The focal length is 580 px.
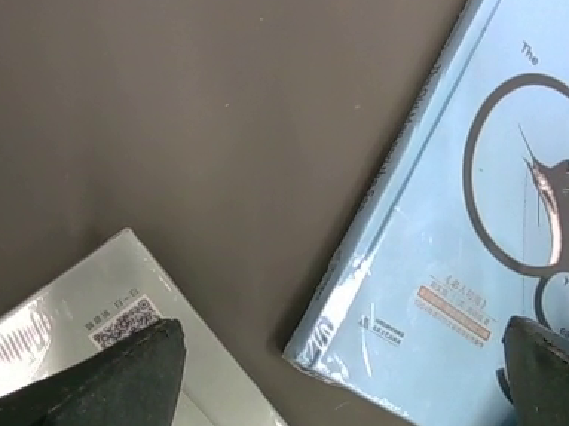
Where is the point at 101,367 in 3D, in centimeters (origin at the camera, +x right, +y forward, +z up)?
(-3.4, 11.0, -2.9)

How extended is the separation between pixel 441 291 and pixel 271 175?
0.276 ft

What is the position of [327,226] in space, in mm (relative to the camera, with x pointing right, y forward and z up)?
(17, 225, -5)

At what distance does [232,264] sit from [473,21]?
144mm

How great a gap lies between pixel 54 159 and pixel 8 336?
5.9 centimetres

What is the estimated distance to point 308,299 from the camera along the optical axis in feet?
0.724

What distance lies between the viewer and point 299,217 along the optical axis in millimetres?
221

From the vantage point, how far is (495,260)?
24.3 centimetres

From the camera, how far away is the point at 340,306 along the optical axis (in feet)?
0.706

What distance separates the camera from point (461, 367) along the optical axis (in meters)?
0.235

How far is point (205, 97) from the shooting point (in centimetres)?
21.0

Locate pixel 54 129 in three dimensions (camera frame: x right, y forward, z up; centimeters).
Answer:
(-7.2, 19.2, 2.6)

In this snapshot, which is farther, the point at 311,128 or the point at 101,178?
the point at 311,128

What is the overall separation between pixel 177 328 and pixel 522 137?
179mm

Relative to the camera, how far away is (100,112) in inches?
7.77

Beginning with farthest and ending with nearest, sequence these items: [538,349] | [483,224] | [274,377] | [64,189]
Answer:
[483,224], [274,377], [64,189], [538,349]

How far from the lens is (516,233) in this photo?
248 millimetres

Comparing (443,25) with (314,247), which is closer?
(314,247)

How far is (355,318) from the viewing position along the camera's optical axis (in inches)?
8.54

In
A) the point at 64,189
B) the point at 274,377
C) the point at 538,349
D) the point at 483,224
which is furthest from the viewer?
the point at 483,224

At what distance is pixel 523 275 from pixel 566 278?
2.8cm

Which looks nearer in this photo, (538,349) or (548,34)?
(538,349)

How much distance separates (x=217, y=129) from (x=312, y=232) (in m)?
0.052
